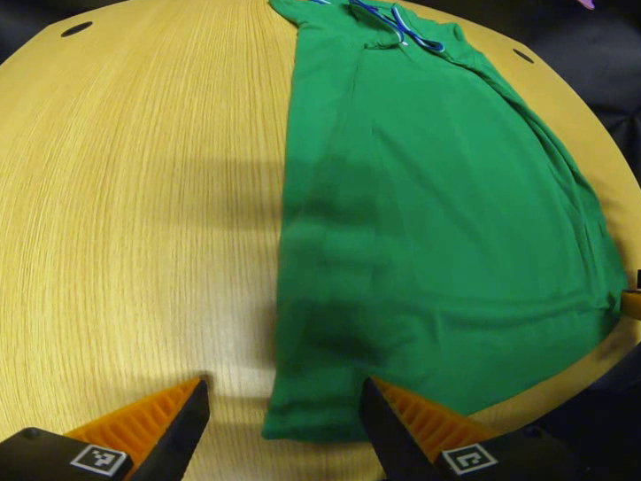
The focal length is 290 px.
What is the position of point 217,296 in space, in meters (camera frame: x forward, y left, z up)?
(0.137, 0.053, -0.033)

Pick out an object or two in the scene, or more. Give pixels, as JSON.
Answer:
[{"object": "green shirt", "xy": [430, 221]}, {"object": "blue-and-white trimmed collar", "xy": [395, 21]}, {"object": "wooden table", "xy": [103, 221]}]

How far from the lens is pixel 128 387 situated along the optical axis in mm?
111

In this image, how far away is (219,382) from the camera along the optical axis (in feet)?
0.407

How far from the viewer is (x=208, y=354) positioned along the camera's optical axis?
0.417ft

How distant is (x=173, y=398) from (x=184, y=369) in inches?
1.24

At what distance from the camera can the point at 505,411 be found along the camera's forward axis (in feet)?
0.468

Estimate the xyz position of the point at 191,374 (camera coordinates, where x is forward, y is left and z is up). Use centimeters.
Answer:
(12.2, 6.6, -8.0)

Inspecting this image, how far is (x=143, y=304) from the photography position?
0.415 ft

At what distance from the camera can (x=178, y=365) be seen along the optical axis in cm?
12.2

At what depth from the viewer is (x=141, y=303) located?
0.414ft

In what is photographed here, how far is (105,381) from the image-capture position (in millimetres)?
108
